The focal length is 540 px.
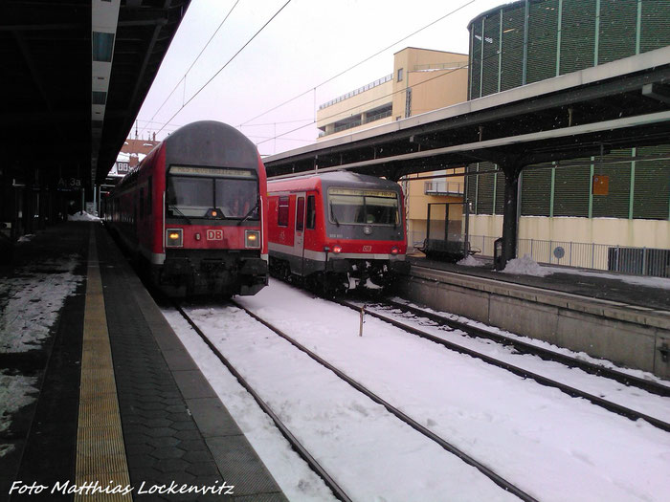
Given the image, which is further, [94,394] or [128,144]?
[128,144]

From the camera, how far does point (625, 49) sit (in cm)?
2359

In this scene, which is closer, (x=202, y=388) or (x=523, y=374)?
(x=202, y=388)

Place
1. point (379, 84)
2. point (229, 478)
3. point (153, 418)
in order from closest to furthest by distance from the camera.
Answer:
point (229, 478) < point (153, 418) < point (379, 84)

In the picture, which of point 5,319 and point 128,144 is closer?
point 5,319

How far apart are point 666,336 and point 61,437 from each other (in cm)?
776

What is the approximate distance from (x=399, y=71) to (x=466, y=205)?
25.3 meters

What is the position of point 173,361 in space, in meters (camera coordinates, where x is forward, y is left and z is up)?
(6.01, 1.80, -1.24)

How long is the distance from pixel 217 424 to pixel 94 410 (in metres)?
1.00

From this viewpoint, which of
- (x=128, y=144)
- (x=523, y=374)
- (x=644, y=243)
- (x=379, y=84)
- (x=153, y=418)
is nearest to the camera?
(x=153, y=418)

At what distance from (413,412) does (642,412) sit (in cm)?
278

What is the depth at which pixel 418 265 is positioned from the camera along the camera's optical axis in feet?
53.0

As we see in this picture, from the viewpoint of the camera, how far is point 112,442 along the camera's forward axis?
12.6 ft

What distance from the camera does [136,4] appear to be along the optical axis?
7.83 meters

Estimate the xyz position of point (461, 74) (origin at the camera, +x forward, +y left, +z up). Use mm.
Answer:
(38688, -9099, 12705)

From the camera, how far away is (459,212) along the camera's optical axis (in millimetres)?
32750

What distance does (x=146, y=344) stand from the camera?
660 cm

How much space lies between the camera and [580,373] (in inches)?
313

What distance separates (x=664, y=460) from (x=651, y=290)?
7611 mm

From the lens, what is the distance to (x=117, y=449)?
3.73 m

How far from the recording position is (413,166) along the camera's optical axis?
750 inches

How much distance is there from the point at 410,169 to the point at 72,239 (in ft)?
58.0

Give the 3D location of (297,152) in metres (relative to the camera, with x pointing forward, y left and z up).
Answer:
(22.25, 1.56, 4.07)
